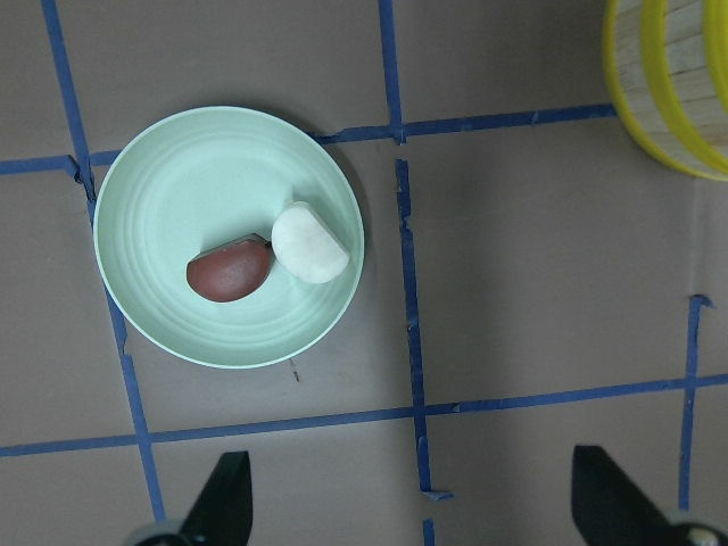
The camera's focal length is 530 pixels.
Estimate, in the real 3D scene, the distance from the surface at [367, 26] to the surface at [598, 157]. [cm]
20.1 cm.
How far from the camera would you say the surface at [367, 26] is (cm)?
37.5 cm.
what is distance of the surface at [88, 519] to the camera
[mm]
472 mm.
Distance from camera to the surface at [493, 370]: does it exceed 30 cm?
Yep.
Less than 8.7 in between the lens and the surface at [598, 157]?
Nope.
